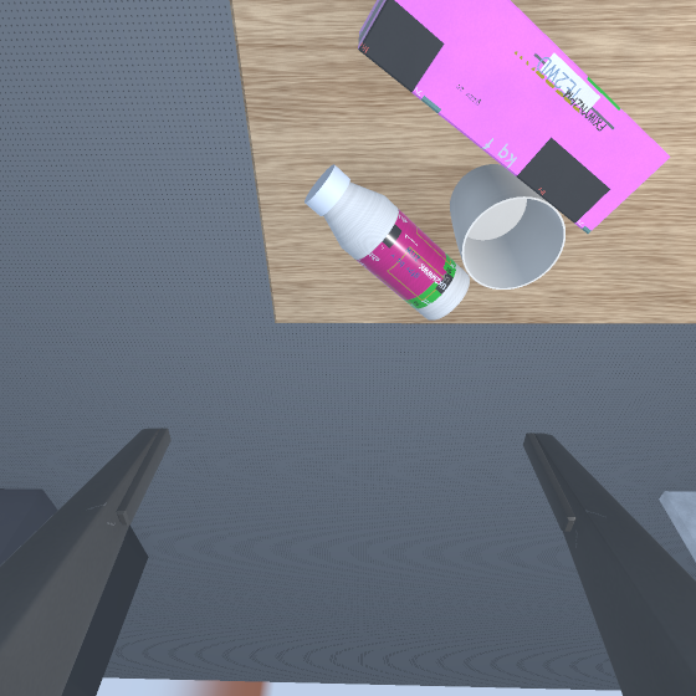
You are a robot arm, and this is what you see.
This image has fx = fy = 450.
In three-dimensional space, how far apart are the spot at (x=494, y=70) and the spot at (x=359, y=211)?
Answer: About 5 inches.
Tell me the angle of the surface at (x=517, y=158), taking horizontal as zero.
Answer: About 0°.
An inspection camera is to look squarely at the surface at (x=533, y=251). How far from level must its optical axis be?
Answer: About 2°.
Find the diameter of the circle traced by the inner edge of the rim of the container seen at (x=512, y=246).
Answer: About 2 inches.
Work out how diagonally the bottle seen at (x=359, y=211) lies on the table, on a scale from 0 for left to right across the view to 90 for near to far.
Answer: About 42°.
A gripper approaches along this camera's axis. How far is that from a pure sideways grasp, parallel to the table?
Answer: About 52°.
